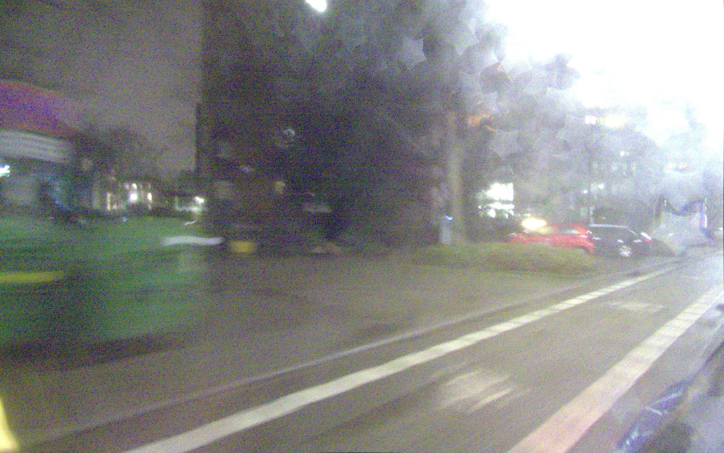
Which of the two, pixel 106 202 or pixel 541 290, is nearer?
pixel 541 290

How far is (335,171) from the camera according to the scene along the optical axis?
14494mm

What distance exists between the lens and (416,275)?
10.1m

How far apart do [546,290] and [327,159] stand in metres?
8.65

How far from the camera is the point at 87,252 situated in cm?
363

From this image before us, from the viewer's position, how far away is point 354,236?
15.8 m

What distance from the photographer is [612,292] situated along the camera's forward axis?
8283 millimetres

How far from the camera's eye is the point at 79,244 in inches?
166

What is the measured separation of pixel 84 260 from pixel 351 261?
9394 mm

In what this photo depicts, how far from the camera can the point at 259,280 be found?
897cm

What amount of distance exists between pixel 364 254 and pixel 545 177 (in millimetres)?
47037

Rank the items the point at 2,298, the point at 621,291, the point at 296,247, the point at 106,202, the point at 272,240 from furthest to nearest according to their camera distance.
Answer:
the point at 106,202, the point at 272,240, the point at 296,247, the point at 621,291, the point at 2,298

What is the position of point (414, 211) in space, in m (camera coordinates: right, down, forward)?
(3.66, -0.66, 23.90)

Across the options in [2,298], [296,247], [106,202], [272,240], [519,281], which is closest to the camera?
[2,298]

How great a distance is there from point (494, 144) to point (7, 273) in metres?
38.4

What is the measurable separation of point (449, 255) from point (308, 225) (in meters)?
8.97

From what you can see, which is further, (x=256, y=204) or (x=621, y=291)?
(x=256, y=204)

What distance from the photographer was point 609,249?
17338 millimetres

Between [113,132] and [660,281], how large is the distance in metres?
80.1

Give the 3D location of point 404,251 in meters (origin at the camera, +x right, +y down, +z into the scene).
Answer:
(2.06, 1.20, 16.21)

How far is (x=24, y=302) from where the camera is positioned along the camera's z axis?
370cm

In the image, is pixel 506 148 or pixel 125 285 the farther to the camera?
pixel 506 148

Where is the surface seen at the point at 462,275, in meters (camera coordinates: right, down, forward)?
(2.83, 1.38, 10.07)
